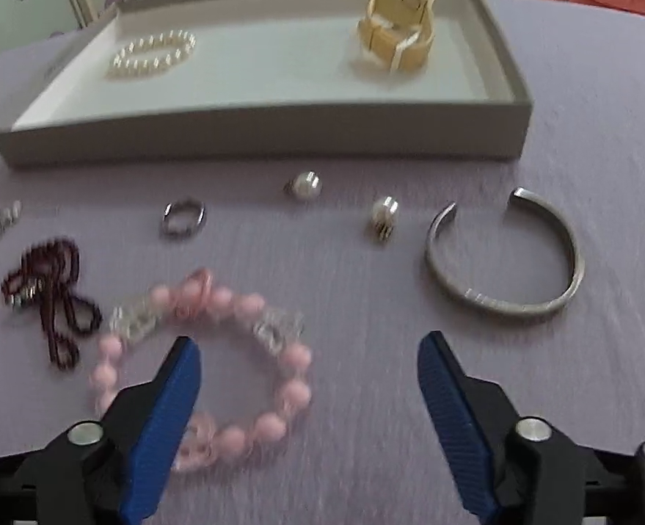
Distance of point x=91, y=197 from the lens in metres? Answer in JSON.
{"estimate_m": 0.228}
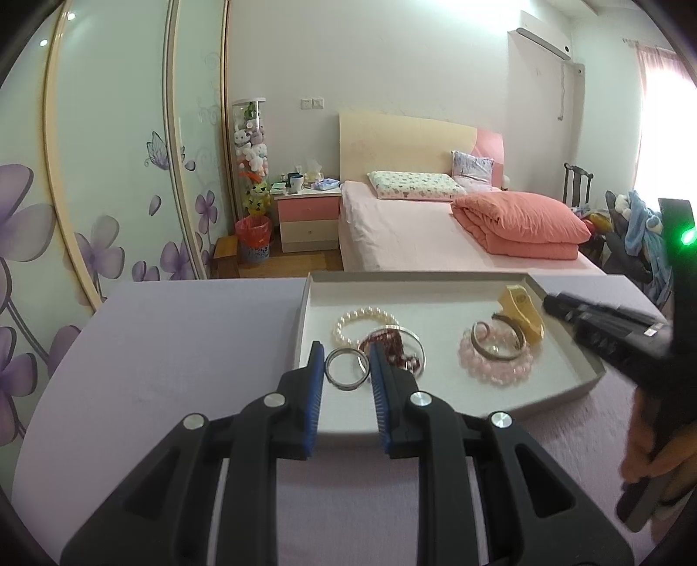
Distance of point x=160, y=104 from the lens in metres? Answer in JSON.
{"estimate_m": 0.818}
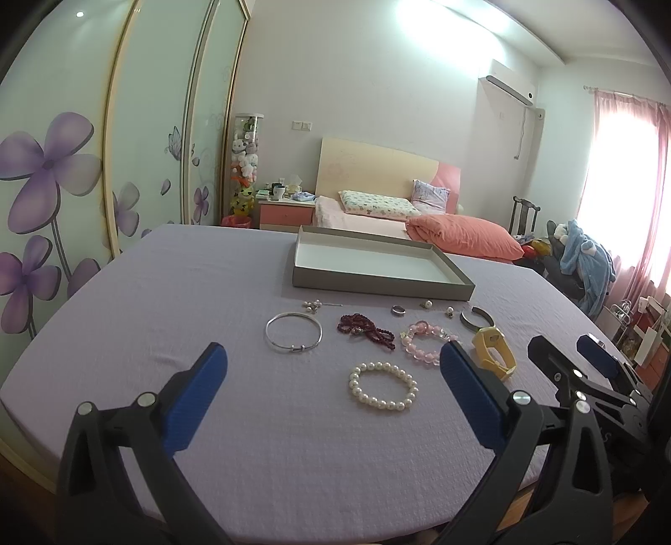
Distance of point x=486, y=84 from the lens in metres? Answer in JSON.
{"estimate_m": 1.926}
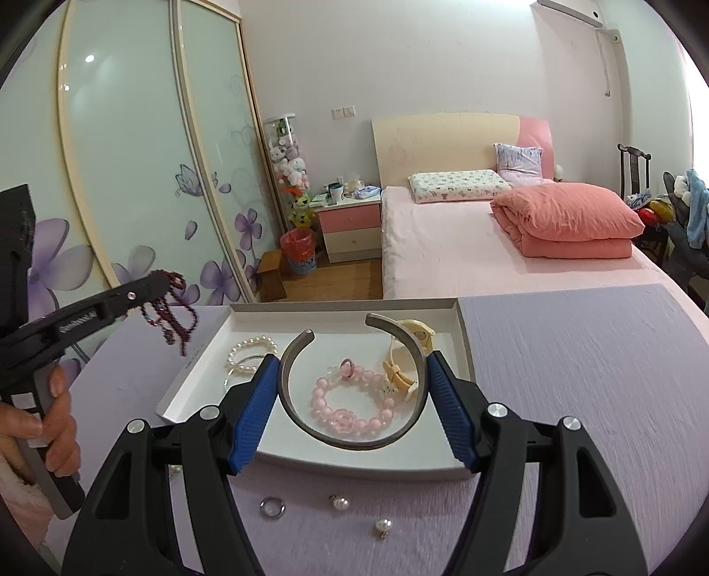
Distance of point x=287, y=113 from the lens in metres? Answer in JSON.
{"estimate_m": 1.787}
